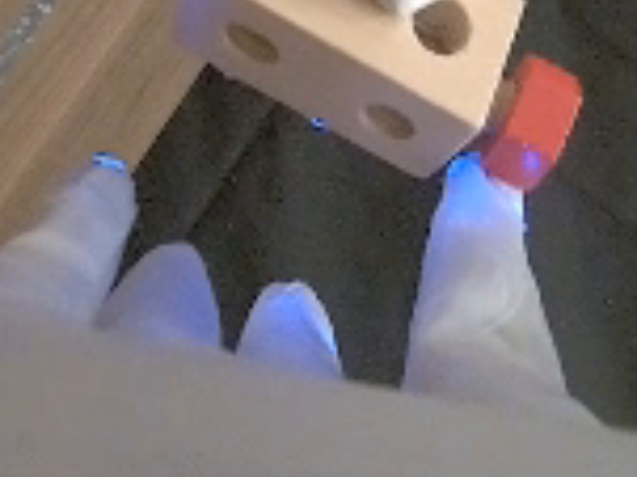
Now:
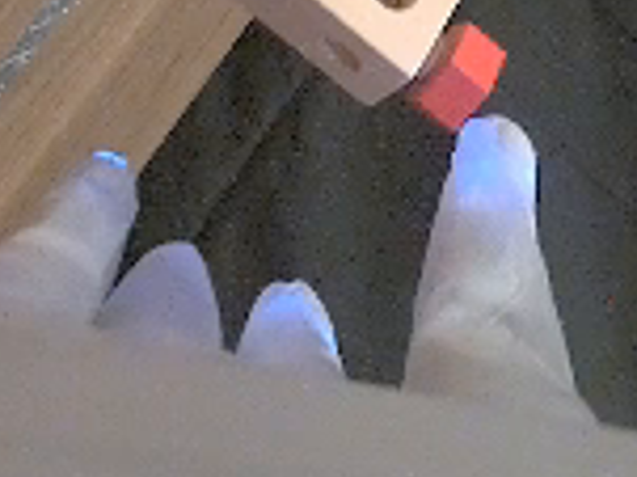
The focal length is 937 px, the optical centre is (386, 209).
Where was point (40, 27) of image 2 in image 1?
[5, 57]
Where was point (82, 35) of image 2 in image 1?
[49, 63]
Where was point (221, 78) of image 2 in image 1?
[194, 98]
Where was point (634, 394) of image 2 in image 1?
[625, 392]
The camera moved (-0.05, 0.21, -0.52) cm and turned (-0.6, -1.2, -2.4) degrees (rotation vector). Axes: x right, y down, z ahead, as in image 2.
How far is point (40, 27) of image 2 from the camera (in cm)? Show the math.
Same point in image 1: (5, 57)
Lens distortion: small, but non-square pixels can throw off triangulation
Estimated depth ~ 36.4 cm
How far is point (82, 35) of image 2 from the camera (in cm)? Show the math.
Same point in image 1: (49, 63)
Lens distortion: small, but non-square pixels can throw off triangulation
Estimated depth ~ 40.1 cm
